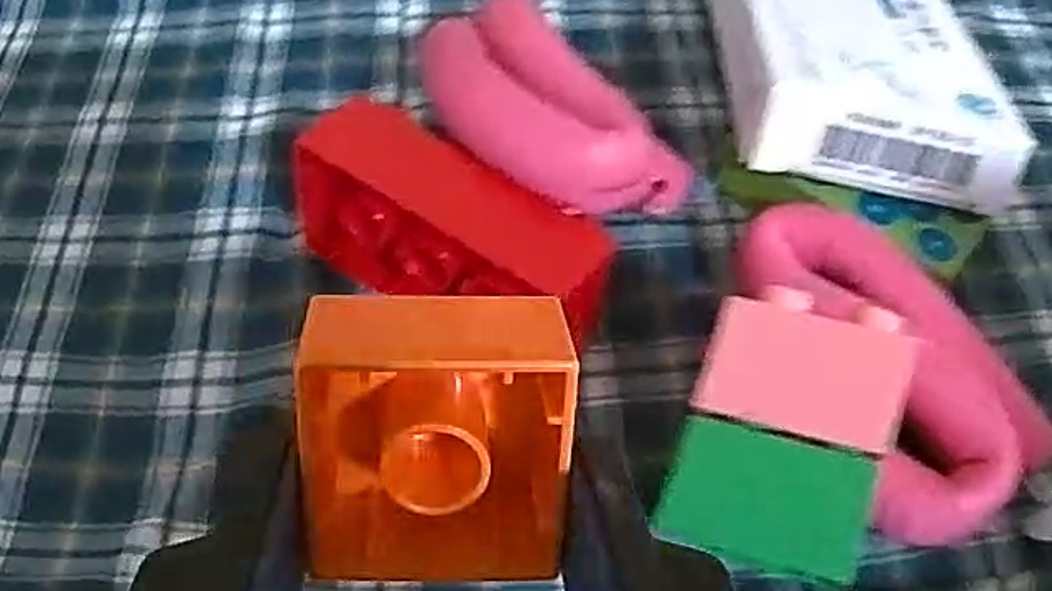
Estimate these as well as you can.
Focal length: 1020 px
Q1. Which way would a fan aimed from the pink brick at (784, 371) at the orange plastic building block at (437, 415) push the air, left or right as seen by the camera?
A1. left

Q2. A crop window starts centred on the image; to bring it closer to the pink brick at (784, 371), should it slide right or left?
A2. right

Q3. Which side of the green block at (756, 496), left or right in the camera view, faces away from the orange plastic building block at (437, 415)?
A3. right

Q4. Suppose the red plastic brick at (400, 206) gets packed so it sits right over the green block at (756, 496). In the photo, does the red plastic brick at (400, 206) move left or right?
A4. right

